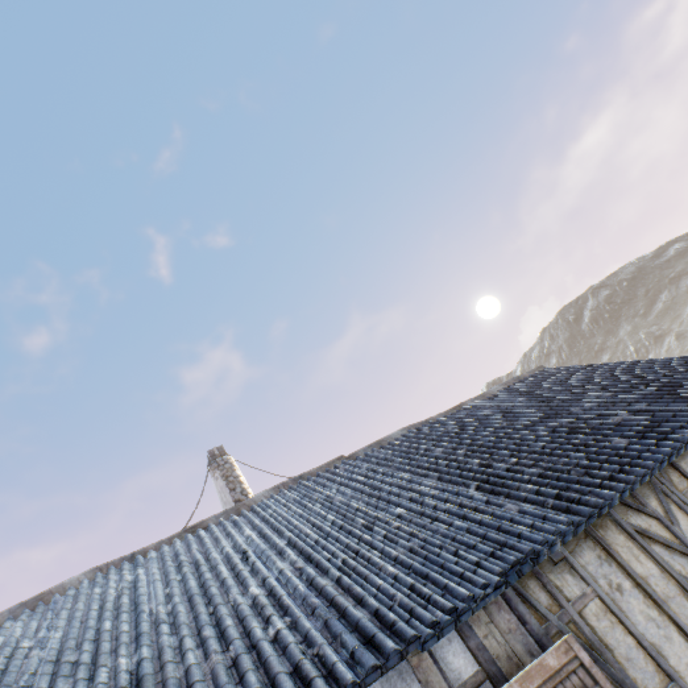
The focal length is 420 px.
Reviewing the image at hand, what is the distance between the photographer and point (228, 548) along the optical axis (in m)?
5.43

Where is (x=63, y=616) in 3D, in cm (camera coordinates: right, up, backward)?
(-348, -340, -485)

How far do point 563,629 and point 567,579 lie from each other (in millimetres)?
504

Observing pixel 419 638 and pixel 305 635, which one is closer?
pixel 419 638

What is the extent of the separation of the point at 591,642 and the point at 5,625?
22.4ft

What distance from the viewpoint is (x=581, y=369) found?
942cm

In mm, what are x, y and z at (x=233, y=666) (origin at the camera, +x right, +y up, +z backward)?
(-908, -2661, -3240)

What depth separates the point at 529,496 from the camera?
15.1 feet

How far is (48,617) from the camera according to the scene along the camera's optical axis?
194 inches

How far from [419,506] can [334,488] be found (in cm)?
182

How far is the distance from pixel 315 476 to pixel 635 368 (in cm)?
642

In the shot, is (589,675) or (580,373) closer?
(589,675)

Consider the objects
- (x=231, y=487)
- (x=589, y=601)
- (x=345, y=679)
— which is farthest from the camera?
(x=231, y=487)

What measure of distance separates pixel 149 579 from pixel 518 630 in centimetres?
450

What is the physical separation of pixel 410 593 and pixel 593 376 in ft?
22.6

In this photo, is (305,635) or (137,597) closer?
(305,635)

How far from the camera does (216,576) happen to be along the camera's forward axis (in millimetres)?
4843

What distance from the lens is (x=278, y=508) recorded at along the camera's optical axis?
256 inches

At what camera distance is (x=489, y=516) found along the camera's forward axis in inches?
174

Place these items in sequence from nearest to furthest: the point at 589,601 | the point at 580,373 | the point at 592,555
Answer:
1. the point at 589,601
2. the point at 592,555
3. the point at 580,373

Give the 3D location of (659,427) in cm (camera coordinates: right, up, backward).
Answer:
(396, -110, -544)

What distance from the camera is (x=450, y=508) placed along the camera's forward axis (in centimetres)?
476

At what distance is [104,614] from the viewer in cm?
454
